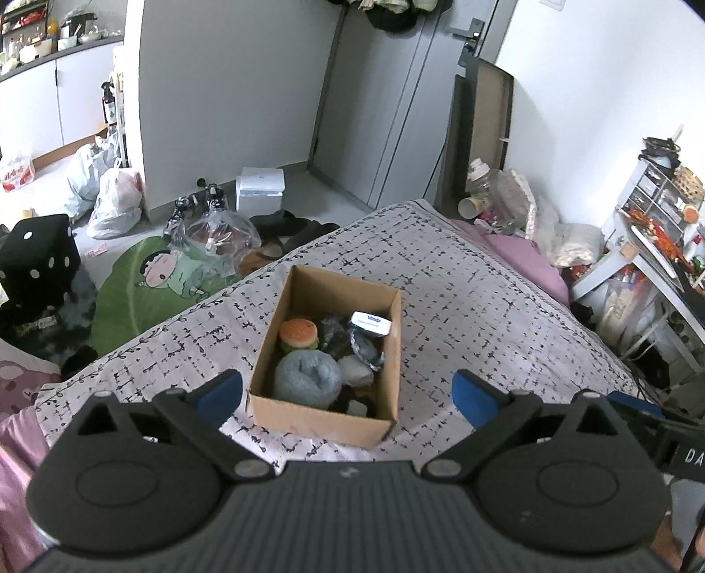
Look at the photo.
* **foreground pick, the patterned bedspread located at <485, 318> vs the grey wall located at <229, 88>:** patterned bedspread
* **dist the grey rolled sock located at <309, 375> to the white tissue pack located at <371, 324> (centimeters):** 11.1
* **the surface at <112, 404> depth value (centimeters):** 7.2
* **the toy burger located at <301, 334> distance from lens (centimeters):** 41.1
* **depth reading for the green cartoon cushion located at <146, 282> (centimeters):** 101.2
